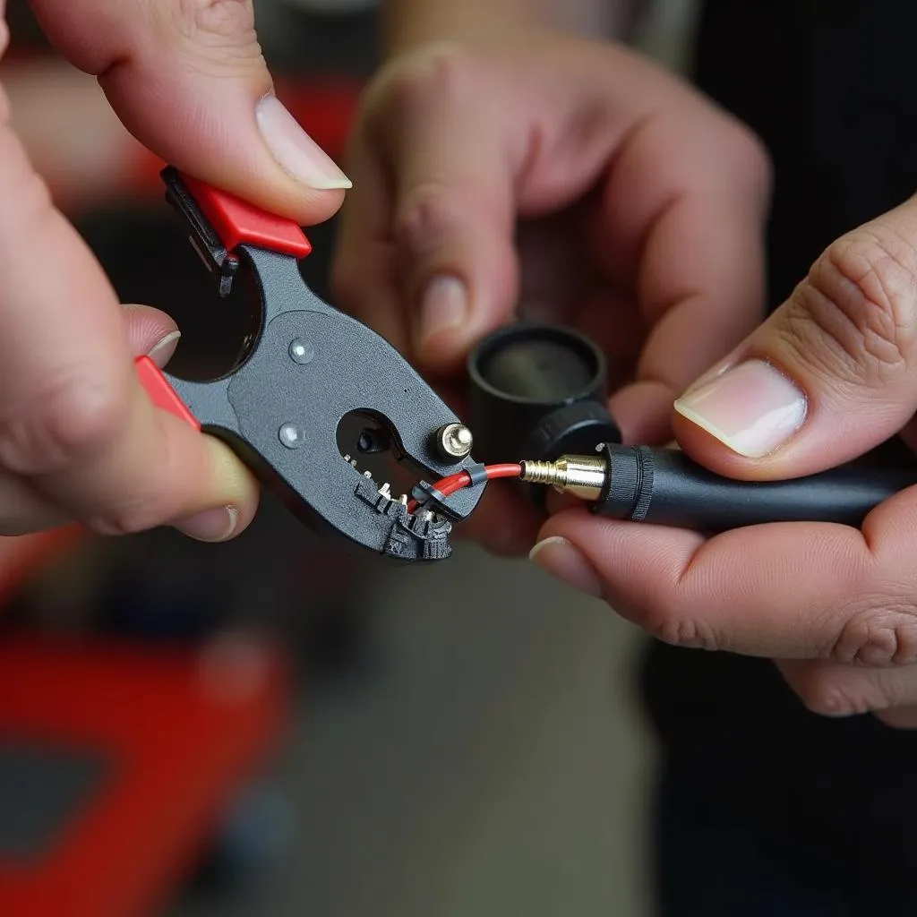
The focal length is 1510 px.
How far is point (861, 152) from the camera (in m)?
0.259
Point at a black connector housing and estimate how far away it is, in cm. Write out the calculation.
Position in the image: (537, 395)
Edge pixels: (475, 347), (618, 441)
Apparent size = sqrt((618 - 475)^2 + (441 - 347)^2) = 171 px
True size ≈ 2.8 cm
Distance from the camera = focal length * true size / apparent size = 1510 * 2.8 / 171 = 24.7 cm
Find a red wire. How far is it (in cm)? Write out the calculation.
Position in the image: (466, 481)
Edge pixels: (407, 504), (521, 465)
Apparent size = sqrt((521 - 407)^2 + (504 - 465)^2) = 120 px
True size ≈ 1.8 cm
Distance from the camera = focal length * true size / apparent size = 1510 * 1.8 / 120 = 22.6 cm
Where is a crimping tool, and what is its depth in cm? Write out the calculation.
Position in the image: (312, 391)
Edge pixels: (161, 175), (436, 557)
Apparent size = sqrt((436 - 161)^2 + (557 - 175)^2) = 471 px
True size ≈ 6.9 cm
Distance from the camera = focal length * true size / apparent size = 1510 * 6.9 / 471 = 22.1 cm
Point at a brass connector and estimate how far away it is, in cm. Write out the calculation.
Position in the image: (569, 475)
Edge pixels: (522, 471), (606, 476)
Apparent size = sqrt((606 - 522)^2 + (476 - 471)^2) = 84 px
True size ≈ 1.3 cm
Distance from the camera = focal length * true size / apparent size = 1510 * 1.3 / 84 = 23.4 cm
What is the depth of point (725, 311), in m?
0.272
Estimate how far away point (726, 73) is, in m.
0.303
